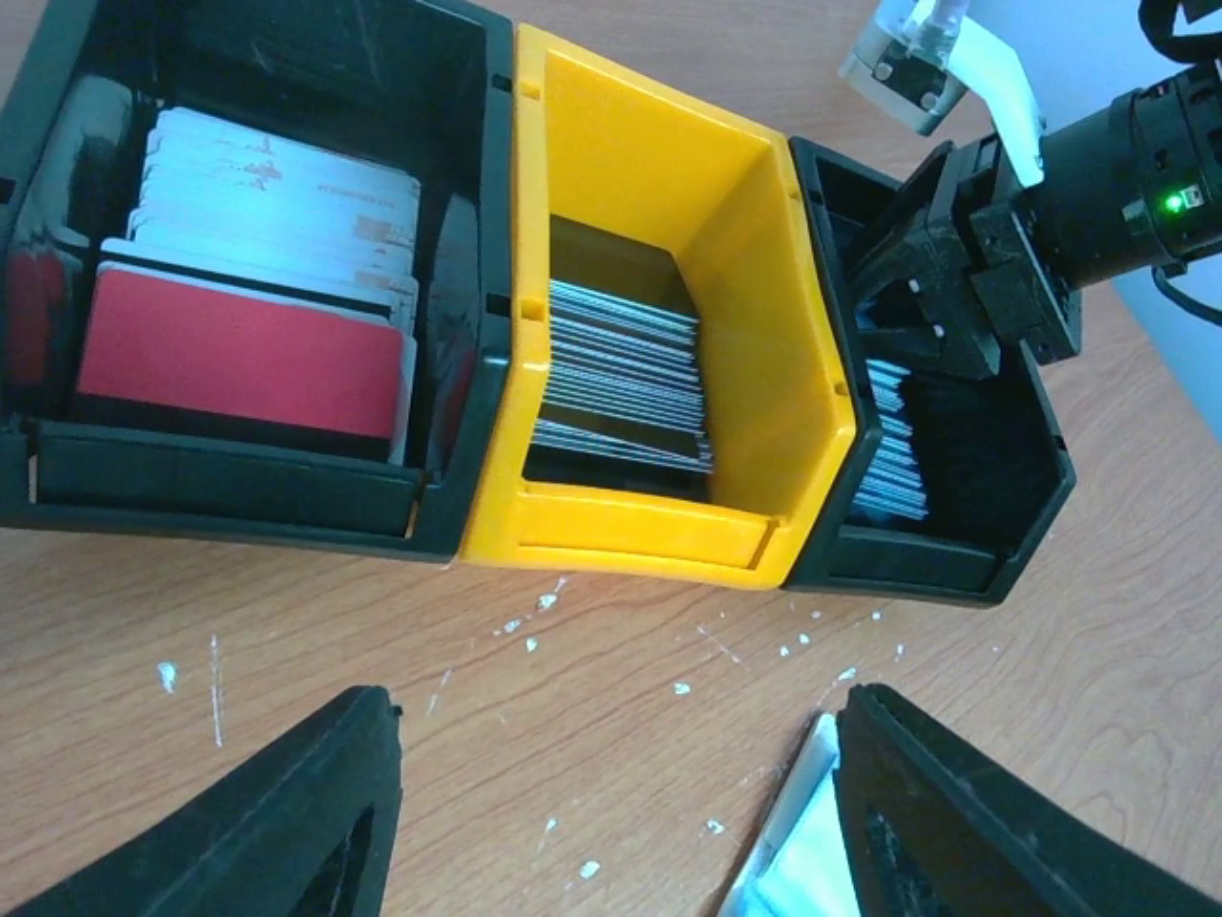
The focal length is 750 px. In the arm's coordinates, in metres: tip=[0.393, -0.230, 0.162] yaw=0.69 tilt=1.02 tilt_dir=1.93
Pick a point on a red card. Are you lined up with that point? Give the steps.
Red card: at (176, 344)
Where the gripper would land if it went straight down: (373, 808)
Offset right in the picture ≈ -0.079 m
Offset up in the picture ≈ 0.115 m
Picture right, in the arm's axes = (cos(yaw), sin(yaw)) = (cos(0.69), sin(0.69)) = (0.771, 0.637)
Picture up, in the arm's axes = (-sin(yaw), cos(yaw)) = (-0.637, 0.771)
Move = offset right × picture right + offset up × picture up = -0.079 × (0.771, 0.637) + 0.115 × (-0.637, 0.771) = (-0.134, 0.038) m
Goal = tip + move = (0.393, -0.230) + (-0.134, 0.038) = (0.259, -0.192) m
Length of the move = √((-0.134)² + 0.038²) = 0.139 m
Lined up (within 0.02 m)? 0.139 ≥ 0.02, so no
